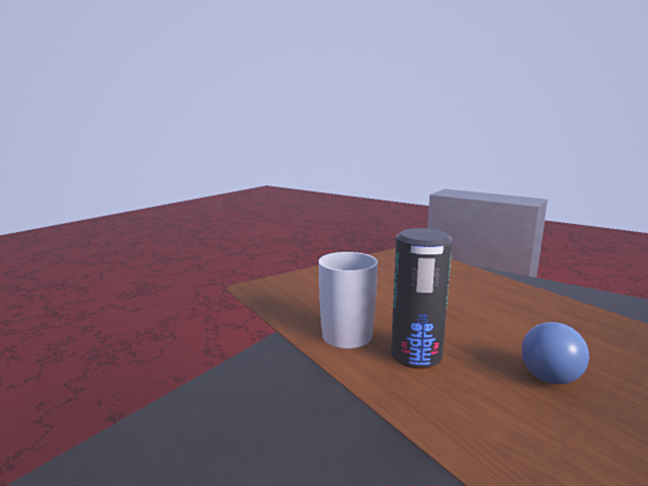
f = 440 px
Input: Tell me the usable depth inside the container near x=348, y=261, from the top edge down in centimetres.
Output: 8.6
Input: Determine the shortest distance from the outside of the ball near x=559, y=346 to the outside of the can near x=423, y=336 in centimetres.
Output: 7.2
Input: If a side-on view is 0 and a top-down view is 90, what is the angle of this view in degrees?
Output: 16
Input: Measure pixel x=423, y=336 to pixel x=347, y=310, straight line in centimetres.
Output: 8.3
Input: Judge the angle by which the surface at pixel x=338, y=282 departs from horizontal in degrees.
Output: 90
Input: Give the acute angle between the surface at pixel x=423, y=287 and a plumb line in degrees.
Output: 0
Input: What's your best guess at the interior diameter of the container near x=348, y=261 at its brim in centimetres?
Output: 6.0
